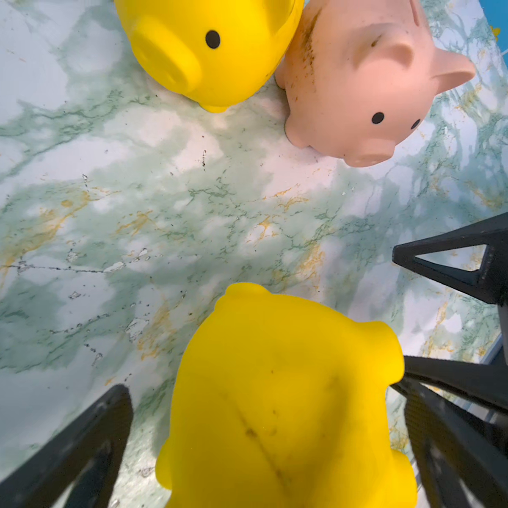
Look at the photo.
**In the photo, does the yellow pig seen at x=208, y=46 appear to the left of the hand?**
Yes

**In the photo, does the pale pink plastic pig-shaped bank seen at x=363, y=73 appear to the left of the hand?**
No

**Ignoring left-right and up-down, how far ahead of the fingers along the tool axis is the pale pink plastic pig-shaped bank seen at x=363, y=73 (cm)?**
12.6 cm

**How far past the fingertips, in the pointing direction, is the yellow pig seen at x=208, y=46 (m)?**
0.104 m

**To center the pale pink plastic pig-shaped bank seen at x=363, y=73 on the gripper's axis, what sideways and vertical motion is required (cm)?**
5.9 cm to the right, 9.4 cm up

